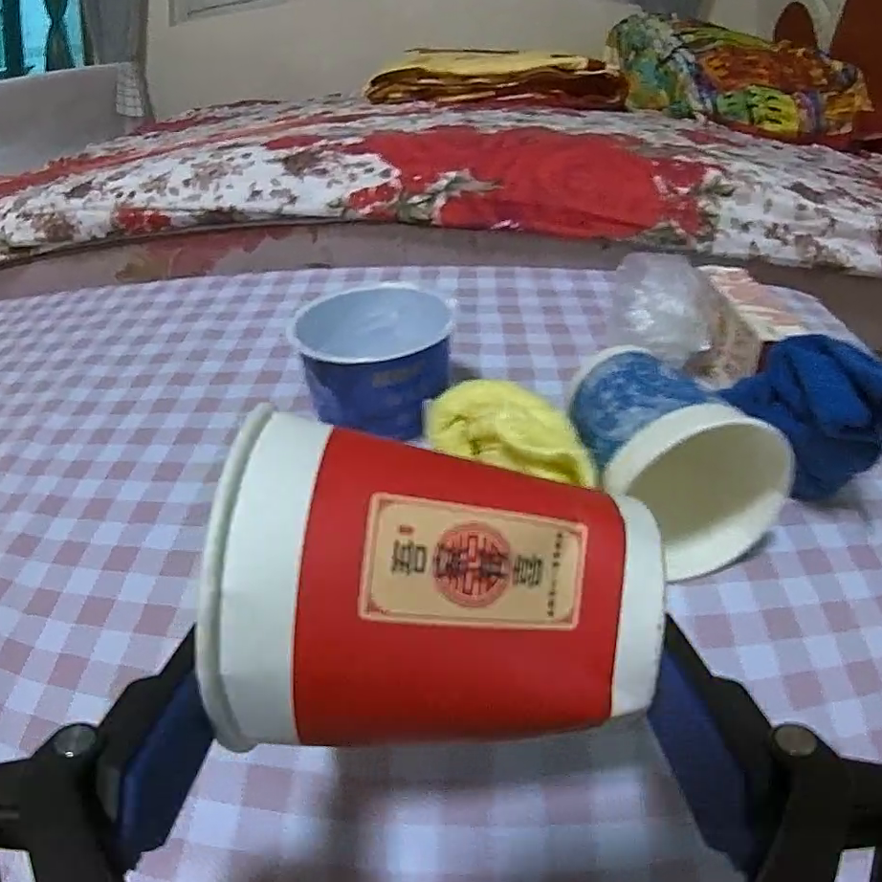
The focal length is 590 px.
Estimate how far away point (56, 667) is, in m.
0.18
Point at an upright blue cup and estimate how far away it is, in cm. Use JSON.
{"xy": [375, 367], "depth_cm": 24.7}
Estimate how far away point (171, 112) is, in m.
1.69
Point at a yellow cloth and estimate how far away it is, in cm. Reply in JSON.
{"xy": [509, 435], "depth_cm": 19.6}
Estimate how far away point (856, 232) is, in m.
0.43
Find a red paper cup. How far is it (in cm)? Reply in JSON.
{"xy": [437, 606], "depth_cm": 9.4}
